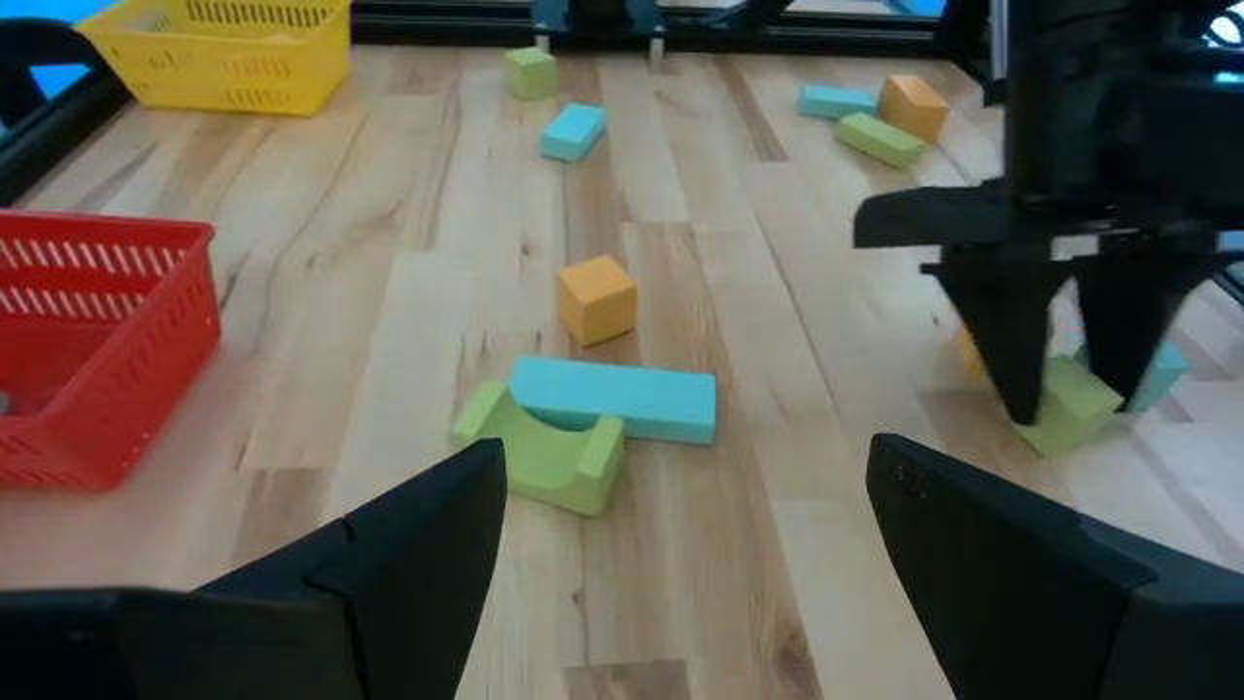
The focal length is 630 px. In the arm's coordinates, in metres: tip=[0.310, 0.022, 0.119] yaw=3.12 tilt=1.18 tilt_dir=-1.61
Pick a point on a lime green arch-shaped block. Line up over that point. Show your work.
Lime green arch-shaped block: at (564, 463)
Going straight down, the gripper lands: below the image
Error right in the image ~ -0.031 m
Error up in the image ~ 0.090 m
Image right, in the arm's axes = (cos(yaw), sin(yaw)) = (cos(3.12), sin(3.12)) = (-1.000, 0.022)
Image up, in the arm's axes = (-sin(yaw), cos(yaw)) = (-0.022, -1.000)
Move = error right * image right + error up * image up = -0.031 * (-1.000, 0.022) + 0.090 * (-0.022, -1.000) = (0.029, -0.091) m
Goal = tip + move = (0.310, 0.022) + (0.029, -0.091) = (0.339, -0.069) m
Length of the move = sqrt(0.029**2 + (-0.091)**2) = 0.096 m
Lined up before the move (within 0.02 m)? 0.096 >= 0.02, so no
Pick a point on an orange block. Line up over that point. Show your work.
Orange block: at (597, 292)
Going straight down, the gripper lands: below the image
Error right in the image ~ -0.022 m
Error up in the image ~ 0.175 m
Image right, in the arm's axes = (cos(yaw), sin(yaw)) = (cos(3.12), sin(3.12)) = (-1.000, 0.022)
Image up, in the arm's axes = (-sin(yaw), cos(yaw)) = (-0.022, -1.000)
Move = error right * image right + error up * image up = -0.022 * (-1.000, 0.022) + 0.175 * (-0.022, -1.000) = (0.018, -0.175) m
Goal = tip + move = (0.310, 0.022) + (0.018, -0.175) = (0.328, -0.153) m
Length of the move = sqrt(0.018**2 + (-0.175)**2) = 0.176 m
Lined up before the move (within 0.02 m)? 0.176 >= 0.02, so no
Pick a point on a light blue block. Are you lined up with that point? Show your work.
Light blue block: at (572, 133)
Going straight down, the gripper lands: below the image
Error right in the image ~ -0.048 m
Error up in the image ~ 0.367 m
Image right, in the arm's axes = (cos(yaw), sin(yaw)) = (cos(3.12), sin(3.12)) = (-1.000, 0.022)
Image up, in the arm's axes = (-sin(yaw), cos(yaw)) = (-0.022, -1.000)
Move = error right * image right + error up * image up = -0.048 * (-1.000, 0.022) + 0.367 * (-0.022, -1.000) = (0.040, -0.368) m
Goal = tip + move = (0.310, 0.022) + (0.040, -0.368) = (0.350, -0.346) m
Length of the move = sqrt(0.040**2 + (-0.368)**2) = 0.370 m
Lined up (within 0.02 m)? 0.370 >= 0.02, so no
